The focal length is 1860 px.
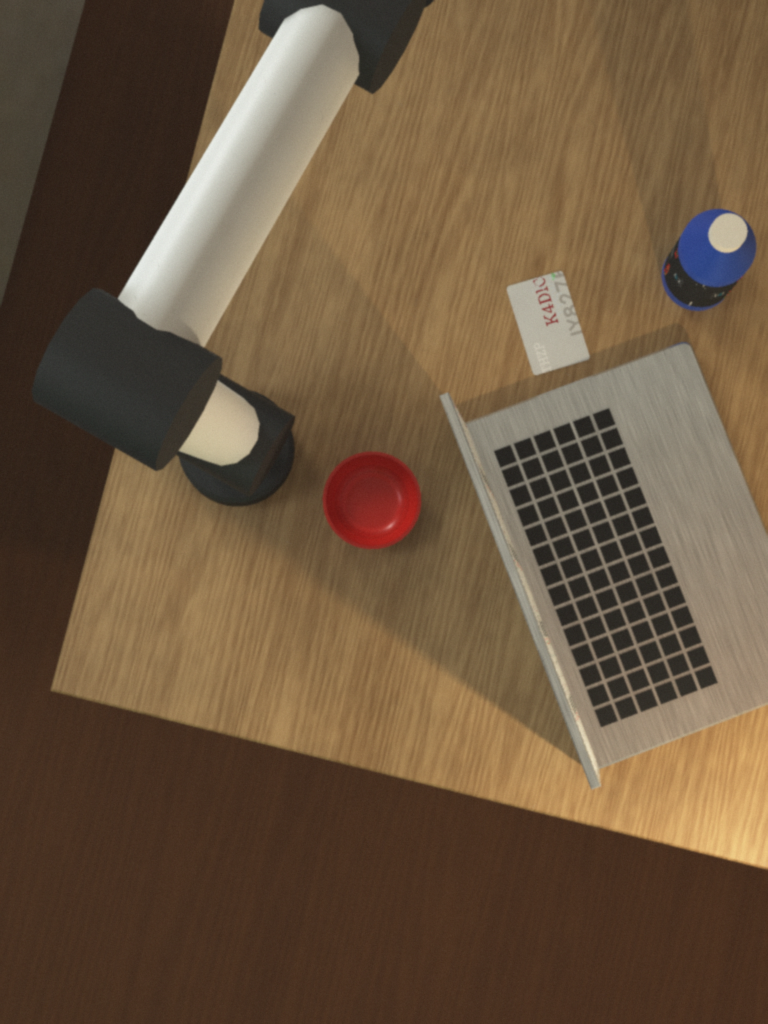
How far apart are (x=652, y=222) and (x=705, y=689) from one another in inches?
16.86

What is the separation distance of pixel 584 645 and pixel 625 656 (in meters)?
0.037

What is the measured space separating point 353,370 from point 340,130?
0.738 ft

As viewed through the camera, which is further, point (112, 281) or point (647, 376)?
point (112, 281)

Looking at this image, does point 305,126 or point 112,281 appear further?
point 112,281

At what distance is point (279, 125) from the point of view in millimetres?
1157

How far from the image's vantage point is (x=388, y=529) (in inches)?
65.62

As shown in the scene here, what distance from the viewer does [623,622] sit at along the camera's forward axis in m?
1.652

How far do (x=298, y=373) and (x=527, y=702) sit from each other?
36.1 centimetres

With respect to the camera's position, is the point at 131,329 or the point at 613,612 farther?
the point at 613,612

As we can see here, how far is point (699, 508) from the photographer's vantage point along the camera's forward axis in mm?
1665

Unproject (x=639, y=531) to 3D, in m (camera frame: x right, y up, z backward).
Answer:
(0.228, -0.017, -1.663)

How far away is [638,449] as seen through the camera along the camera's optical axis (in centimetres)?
167.1

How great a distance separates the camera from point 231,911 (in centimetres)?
225.4

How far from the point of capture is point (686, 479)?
1668 mm

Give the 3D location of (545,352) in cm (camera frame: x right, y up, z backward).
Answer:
(14.7, 14.5, -169.2)

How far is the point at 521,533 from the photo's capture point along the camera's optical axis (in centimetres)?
166.2

